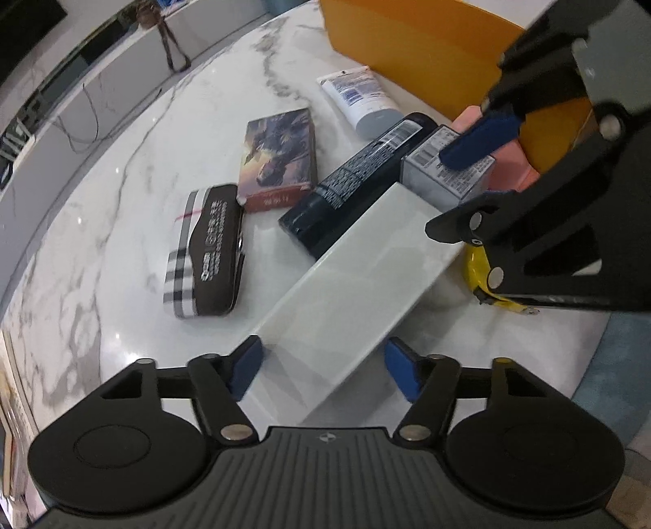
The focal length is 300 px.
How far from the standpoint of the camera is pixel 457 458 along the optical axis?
0.05 meters

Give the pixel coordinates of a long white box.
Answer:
(346,277)

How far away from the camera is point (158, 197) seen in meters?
0.27

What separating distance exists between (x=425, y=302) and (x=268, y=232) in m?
0.12

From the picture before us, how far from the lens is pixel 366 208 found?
0.19 m

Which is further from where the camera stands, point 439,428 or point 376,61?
point 376,61

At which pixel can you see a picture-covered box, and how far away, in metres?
[281, 159], 0.215 metres

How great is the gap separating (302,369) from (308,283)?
4.5cm

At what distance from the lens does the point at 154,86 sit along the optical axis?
1.13 m

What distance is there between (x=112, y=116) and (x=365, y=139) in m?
1.51

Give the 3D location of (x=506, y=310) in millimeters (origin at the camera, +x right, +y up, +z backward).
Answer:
(115, -24, -171)

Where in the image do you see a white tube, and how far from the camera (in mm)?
[360, 100], 219 mm

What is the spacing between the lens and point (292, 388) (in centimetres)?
14.4

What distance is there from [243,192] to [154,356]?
0.15m

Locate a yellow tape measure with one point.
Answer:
[484, 273]

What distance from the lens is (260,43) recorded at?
1.129 feet

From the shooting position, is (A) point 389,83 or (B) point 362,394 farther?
(A) point 389,83

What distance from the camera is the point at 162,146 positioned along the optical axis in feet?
0.97

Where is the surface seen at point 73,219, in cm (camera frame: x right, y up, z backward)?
(-34.4, 7.2, -29.9)

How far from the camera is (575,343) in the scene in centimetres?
15.2

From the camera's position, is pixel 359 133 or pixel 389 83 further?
pixel 389 83

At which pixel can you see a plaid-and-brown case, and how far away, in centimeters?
(204, 252), 20.3 centimeters

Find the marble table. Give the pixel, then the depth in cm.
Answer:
(143, 171), 28.8 cm
